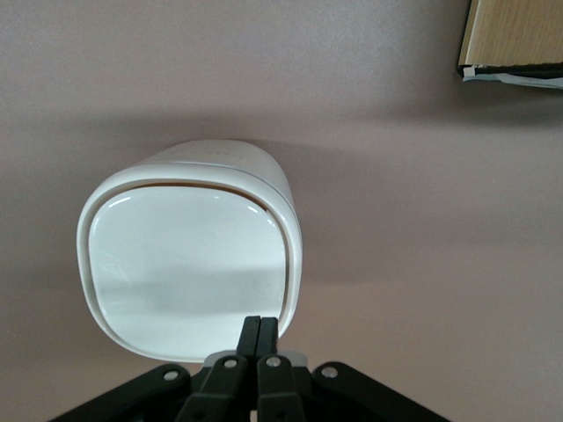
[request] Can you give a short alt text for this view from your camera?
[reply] A black robot gripper reaches toward a white, rounded-square object on a plain brownish surface.
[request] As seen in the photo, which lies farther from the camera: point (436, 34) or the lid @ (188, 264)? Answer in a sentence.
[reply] Point (436, 34) is the more distant one.
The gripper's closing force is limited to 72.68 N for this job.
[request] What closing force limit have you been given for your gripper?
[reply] My gripper's closing force is limited to 72.68 N.
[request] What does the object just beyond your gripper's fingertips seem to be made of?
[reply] Glossy plastic or ceramic
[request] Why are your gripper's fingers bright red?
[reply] They aren't red; they're black.
